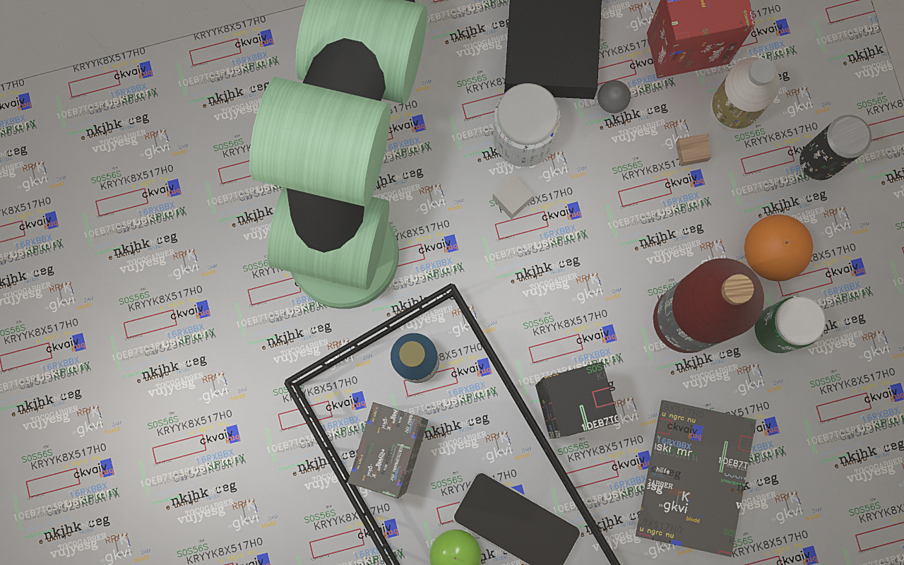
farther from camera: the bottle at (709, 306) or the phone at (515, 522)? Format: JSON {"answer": "phone"}
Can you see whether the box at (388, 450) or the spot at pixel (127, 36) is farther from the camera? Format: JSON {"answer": "spot at pixel (127, 36)"}
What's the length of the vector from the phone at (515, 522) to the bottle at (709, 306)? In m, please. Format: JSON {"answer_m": 0.41}
